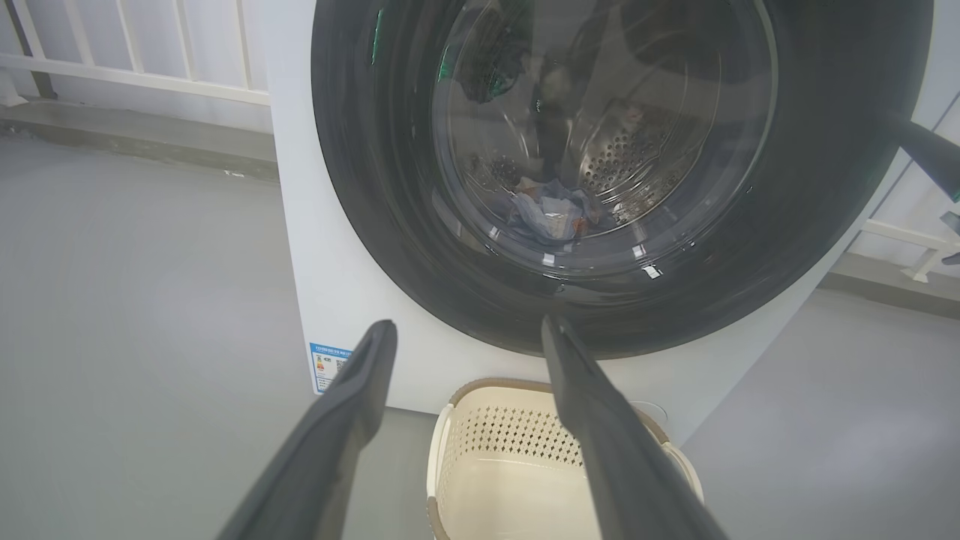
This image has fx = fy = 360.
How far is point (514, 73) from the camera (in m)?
0.318
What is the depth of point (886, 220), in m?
1.265
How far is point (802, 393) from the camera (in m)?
0.803
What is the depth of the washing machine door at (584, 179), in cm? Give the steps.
True span ≈ 46.6 cm
Edges: (331, 179), (871, 179)
Span in the image = 871 − 331 = 540 px
Depth = focal length × true span ÷ span in the image = 360 × 46.6 ÷ 540 = 31.1 cm
